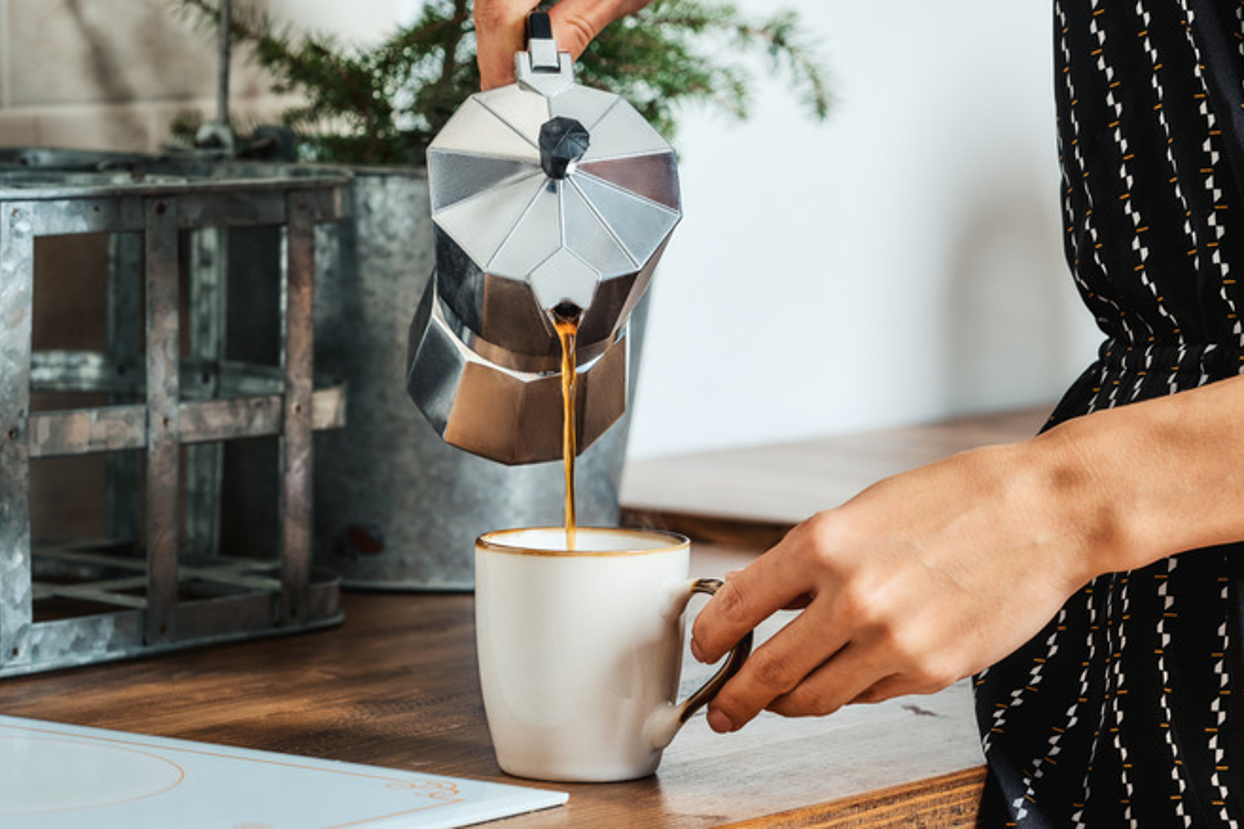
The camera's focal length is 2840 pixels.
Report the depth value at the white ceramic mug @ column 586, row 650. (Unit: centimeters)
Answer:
104.1 cm
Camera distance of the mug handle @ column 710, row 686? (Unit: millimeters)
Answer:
1062 mm
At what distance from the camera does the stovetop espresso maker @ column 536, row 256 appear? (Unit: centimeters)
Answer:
107.4 cm
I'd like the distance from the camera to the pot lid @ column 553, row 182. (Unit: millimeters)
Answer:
1085 mm
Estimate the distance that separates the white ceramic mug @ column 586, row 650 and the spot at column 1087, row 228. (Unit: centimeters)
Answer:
27.7 cm
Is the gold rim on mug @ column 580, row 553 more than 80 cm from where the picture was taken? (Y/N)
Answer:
Y
